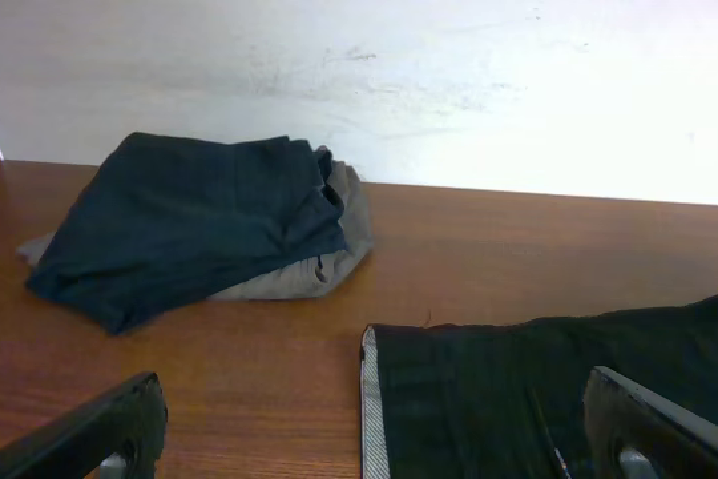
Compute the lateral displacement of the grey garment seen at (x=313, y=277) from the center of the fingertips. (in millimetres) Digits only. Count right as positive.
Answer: -55
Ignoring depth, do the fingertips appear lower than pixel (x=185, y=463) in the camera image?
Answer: no
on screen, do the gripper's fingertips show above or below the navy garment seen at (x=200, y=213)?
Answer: below
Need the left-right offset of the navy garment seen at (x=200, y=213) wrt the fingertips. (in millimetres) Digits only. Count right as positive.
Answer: -164
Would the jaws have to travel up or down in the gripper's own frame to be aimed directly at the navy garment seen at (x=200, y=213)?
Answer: down
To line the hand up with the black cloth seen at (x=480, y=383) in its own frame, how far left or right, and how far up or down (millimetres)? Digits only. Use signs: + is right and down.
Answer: (+73, +152)
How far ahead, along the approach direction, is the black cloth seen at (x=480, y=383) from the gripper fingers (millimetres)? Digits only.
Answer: 158
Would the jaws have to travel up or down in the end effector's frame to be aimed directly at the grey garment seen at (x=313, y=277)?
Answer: down
